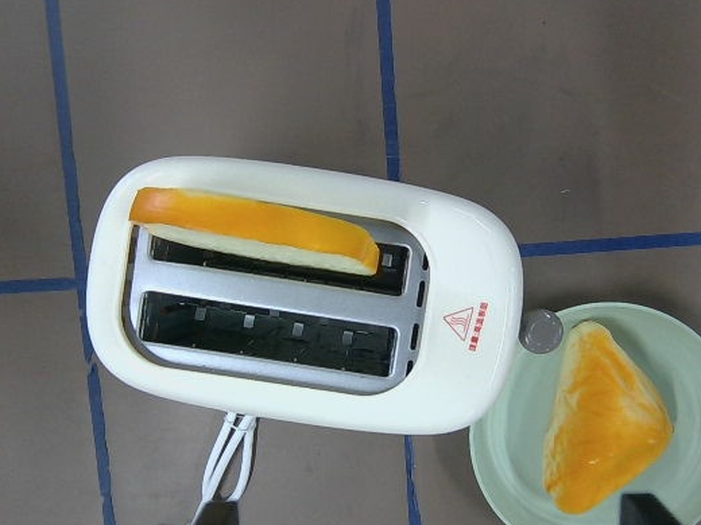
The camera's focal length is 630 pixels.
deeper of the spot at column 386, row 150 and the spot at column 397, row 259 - The spot at column 386, row 150.
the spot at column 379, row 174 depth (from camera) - 47 centimetres.
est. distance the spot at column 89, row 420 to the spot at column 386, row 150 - 32 centimetres.
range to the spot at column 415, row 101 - 47 centimetres.
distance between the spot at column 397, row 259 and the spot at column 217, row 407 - 12 centimetres.
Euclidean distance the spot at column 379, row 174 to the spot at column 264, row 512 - 28 centimetres.
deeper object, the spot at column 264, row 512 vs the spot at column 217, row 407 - The spot at column 264, row 512.
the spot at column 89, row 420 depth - 50 centimetres.
